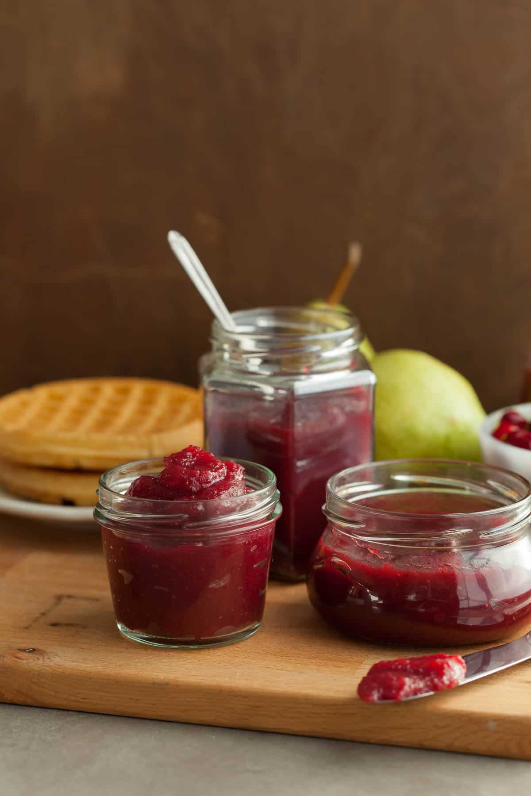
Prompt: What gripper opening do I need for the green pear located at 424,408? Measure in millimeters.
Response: 70 mm.

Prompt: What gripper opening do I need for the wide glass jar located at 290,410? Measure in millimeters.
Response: 71 mm.

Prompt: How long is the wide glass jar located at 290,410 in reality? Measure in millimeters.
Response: 115 mm.

